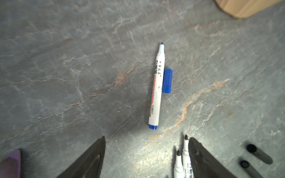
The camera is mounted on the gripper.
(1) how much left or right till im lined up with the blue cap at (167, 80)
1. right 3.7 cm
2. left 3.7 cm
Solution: 1. right 3.7 cm
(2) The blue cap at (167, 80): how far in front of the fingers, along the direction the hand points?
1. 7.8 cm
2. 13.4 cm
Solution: 1. 7.8 cm
